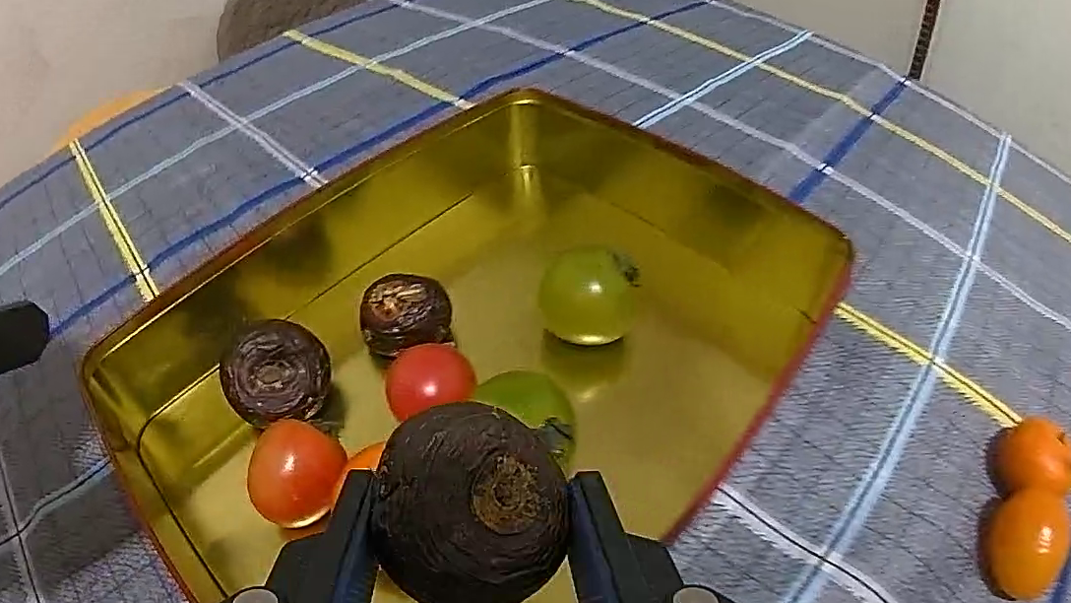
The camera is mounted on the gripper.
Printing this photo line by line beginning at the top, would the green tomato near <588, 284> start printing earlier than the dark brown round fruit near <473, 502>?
yes
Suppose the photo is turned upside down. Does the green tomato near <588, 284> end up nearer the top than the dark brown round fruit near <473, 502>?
no
